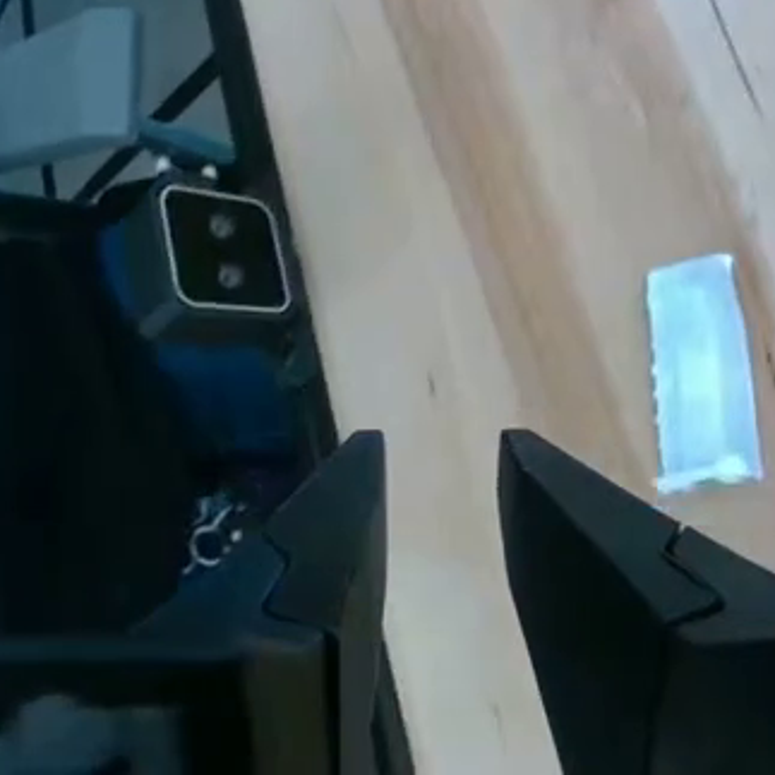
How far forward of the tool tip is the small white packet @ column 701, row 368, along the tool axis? 72 millimeters
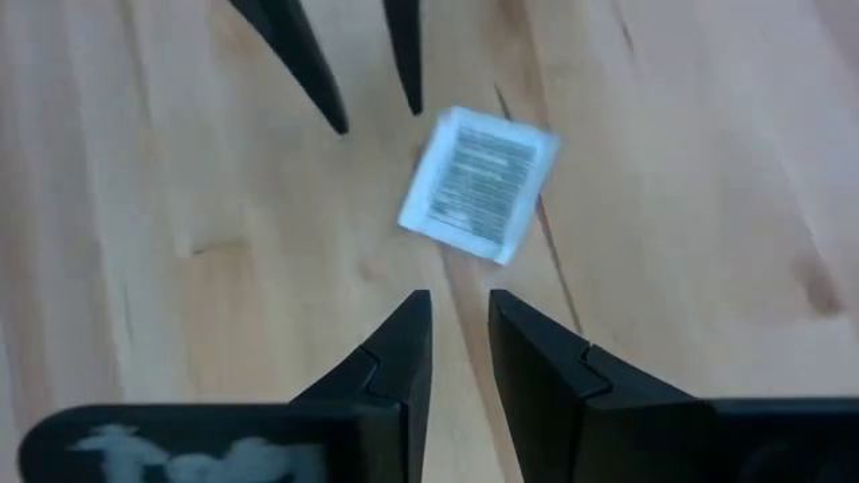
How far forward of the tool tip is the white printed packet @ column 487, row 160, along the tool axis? 89 millimeters
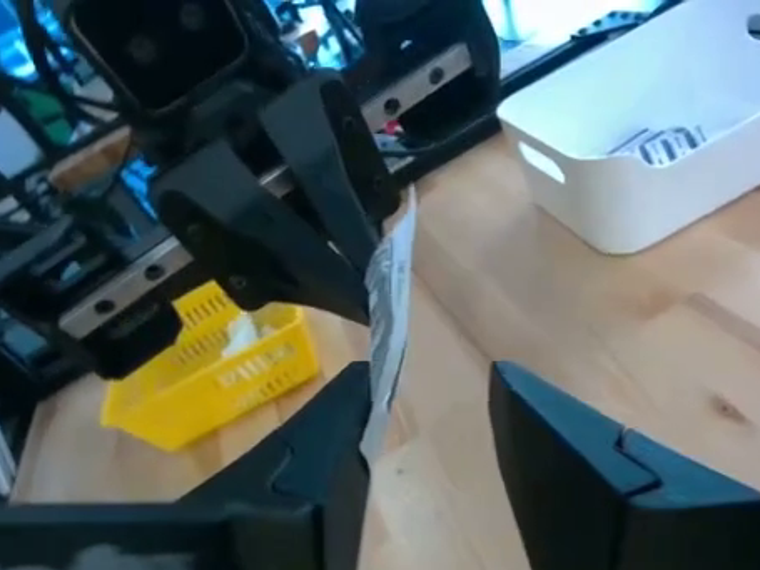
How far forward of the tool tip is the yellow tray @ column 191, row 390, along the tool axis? 217 millimeters
